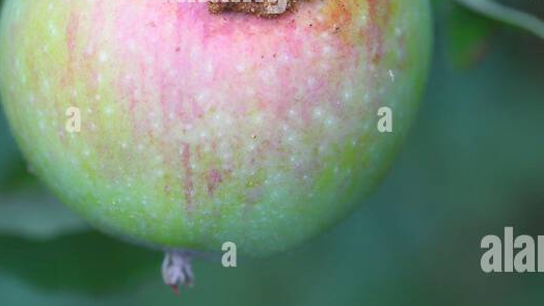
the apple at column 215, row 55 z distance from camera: 0.247 meters
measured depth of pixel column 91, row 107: 0.252 meters
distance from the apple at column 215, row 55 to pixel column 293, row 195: 0.023 meters
